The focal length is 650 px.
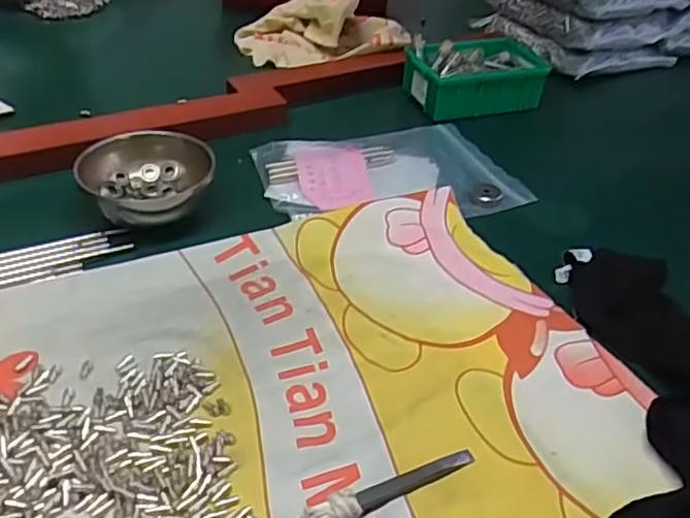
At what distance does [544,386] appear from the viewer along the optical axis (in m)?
0.426

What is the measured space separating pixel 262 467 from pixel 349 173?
12.16 inches

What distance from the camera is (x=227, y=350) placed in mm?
437

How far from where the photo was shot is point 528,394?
0.420m

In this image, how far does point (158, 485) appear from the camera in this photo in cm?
35.4

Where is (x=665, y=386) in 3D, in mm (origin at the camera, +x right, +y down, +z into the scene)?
(204, 81, 415)

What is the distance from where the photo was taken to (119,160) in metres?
0.542

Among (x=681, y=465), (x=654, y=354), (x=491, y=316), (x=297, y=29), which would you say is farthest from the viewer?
(x=297, y=29)

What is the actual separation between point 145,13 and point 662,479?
901 millimetres

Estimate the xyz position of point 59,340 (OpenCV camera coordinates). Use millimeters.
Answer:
(-191, 54, 436)

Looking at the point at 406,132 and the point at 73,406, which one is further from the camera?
the point at 406,132

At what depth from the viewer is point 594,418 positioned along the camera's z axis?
40.5 centimetres

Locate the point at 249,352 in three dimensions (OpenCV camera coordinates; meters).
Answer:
(-0.064, 0.063, 0.438)

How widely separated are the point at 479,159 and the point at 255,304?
0.956 ft

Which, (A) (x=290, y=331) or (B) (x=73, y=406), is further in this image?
(A) (x=290, y=331)

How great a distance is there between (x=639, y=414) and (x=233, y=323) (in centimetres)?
27.2

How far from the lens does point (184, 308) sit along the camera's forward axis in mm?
465

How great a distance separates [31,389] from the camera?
1.320 feet

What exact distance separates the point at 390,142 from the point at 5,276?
36.5cm

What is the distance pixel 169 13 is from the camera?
960 mm

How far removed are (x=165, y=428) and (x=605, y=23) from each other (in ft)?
2.219

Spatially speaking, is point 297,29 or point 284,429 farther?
point 297,29

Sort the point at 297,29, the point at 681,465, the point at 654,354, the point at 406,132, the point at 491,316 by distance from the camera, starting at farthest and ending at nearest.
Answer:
1. the point at 297,29
2. the point at 406,132
3. the point at 491,316
4. the point at 654,354
5. the point at 681,465
